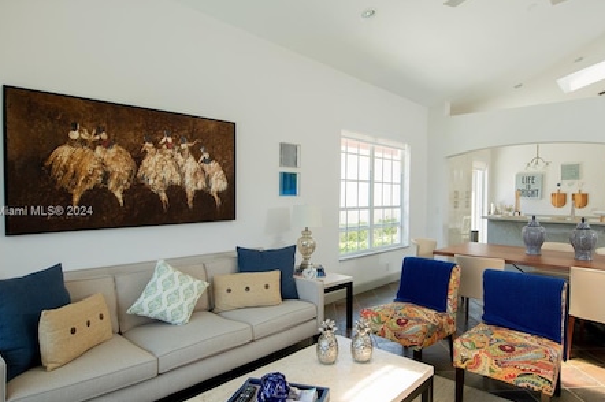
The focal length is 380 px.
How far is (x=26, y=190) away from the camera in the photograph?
2743 mm

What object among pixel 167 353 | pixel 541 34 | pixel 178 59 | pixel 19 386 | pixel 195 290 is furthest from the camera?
pixel 541 34

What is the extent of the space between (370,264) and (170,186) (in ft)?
10.1

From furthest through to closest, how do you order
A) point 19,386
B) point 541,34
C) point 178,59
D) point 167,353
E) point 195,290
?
point 541,34 → point 178,59 → point 195,290 → point 167,353 → point 19,386

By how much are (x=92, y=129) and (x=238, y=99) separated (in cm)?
137

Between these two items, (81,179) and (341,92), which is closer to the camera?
(81,179)

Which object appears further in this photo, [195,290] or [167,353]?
[195,290]

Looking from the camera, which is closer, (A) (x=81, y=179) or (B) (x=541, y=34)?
(A) (x=81, y=179)

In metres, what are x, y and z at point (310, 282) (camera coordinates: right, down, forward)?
(0.09, 0.74, 3.44)

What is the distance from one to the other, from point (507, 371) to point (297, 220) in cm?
242

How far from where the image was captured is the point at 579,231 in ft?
10.8

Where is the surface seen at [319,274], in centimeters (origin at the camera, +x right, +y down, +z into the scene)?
(20, 77, 398)

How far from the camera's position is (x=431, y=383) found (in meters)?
2.00

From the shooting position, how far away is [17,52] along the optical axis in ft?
8.99

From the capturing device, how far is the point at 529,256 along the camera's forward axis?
11.7 feet

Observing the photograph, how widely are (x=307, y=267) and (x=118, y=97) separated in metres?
2.18

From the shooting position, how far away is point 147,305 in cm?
282

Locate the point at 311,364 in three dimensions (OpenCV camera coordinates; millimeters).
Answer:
(63, 944, 2177)

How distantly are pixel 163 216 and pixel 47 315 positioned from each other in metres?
1.22

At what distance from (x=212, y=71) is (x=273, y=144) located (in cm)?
92

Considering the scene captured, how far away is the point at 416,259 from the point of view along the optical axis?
3254 mm

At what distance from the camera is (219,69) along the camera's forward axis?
375cm

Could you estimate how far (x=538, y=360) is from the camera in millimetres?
2040
